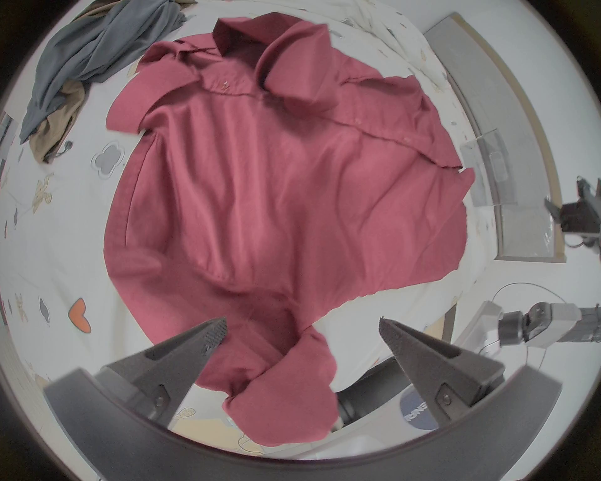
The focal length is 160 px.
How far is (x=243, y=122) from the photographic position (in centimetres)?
15.1

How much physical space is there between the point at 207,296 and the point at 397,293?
0.824 feet

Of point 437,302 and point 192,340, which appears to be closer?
point 192,340

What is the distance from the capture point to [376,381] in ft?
0.740

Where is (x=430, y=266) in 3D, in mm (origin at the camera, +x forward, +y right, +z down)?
(245, 236, 46)

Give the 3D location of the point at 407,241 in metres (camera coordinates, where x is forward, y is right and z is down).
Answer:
(0.219, 0.161, 0.000)

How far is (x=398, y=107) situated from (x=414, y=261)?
302 millimetres

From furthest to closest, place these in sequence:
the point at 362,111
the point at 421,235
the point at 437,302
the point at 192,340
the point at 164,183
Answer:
the point at 437,302
the point at 421,235
the point at 362,111
the point at 164,183
the point at 192,340

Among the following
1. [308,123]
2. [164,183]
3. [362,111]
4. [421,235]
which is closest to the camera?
[164,183]

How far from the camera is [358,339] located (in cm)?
19.4

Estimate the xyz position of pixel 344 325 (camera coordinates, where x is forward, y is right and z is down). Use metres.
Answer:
(0.187, 0.056, 0.106)

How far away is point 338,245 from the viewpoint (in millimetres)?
185

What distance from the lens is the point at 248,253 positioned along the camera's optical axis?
0.153 metres

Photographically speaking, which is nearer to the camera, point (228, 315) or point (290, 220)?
point (228, 315)

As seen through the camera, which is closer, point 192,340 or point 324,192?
point 192,340

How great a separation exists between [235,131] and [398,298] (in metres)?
0.312

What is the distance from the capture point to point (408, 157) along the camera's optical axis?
0.700 feet

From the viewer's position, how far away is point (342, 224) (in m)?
0.187

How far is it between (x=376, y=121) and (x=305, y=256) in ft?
0.786

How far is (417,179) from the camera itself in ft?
0.745

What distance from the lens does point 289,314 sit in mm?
164

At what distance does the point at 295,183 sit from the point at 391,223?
14.6cm

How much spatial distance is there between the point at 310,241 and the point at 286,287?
2.15 inches
